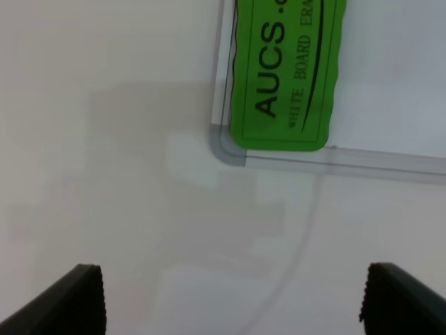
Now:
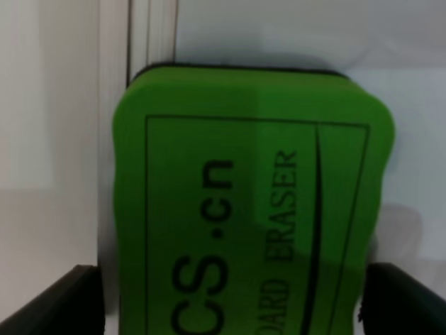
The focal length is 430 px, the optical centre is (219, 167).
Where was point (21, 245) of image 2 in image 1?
[174, 57]
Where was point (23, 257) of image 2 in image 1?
[173, 65]
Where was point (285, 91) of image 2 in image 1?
out of view
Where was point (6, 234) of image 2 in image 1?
[167, 49]
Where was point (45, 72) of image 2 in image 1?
out of view
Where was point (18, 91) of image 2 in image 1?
out of view
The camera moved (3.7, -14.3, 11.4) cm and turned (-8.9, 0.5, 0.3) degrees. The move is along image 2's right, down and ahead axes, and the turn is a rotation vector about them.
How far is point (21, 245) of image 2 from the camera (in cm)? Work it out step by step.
Match in image 1: (174, 57)
Lens distortion: small
With the camera's turn undone = (174, 57) rotated by (8.9, -0.5, -0.3) degrees = (167, -18)
Disparity in y = -18 - 245 = -263 px
Pixels from centre = -18 - 167 = -185 px
Depth = (focal length · move down - pixels from centre · move ahead) / disparity = (430 · (-14.3) - (-185) · 11.4) / (-263) = (-6149 - (-2109)) / (-263) = -4040 / (-263) = 15.4 cm
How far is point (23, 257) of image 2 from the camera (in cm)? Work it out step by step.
Match in image 1: (173, 65)
Lens distortion: small
With the camera's turn undone = (173, 65) rotated by (8.9, -0.5, -0.3) degrees = (166, -9)
Disparity in y = -9 - 257 = -266 px
Pixels from centre = -9 - 167 = -176 px
Depth = (focal length · move down - pixels from centre · move ahead) / disparity = (430 · (-14.3) - (-176) · 11.4) / (-266) = (-6149 - (-2006.4)) / (-266) = -4142.6 / (-266) = 15.6 cm
